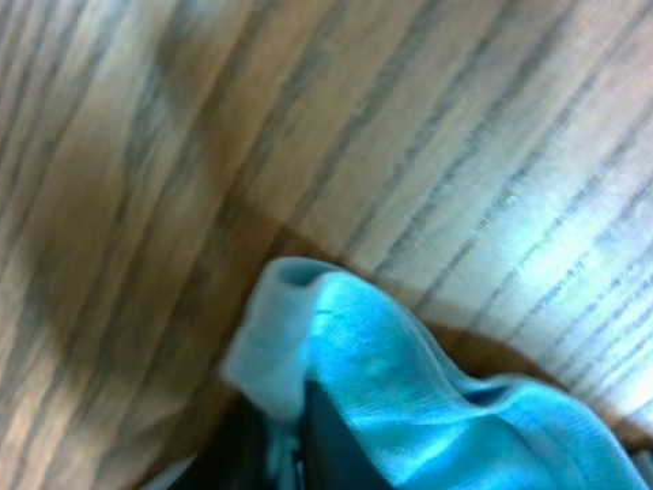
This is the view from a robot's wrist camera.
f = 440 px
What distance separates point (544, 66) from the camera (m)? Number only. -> 0.073
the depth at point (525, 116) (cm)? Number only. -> 7.6
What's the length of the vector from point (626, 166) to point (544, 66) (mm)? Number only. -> 24
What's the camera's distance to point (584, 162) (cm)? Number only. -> 8.0
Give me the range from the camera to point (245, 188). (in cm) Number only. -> 7.5
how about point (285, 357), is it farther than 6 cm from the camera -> yes
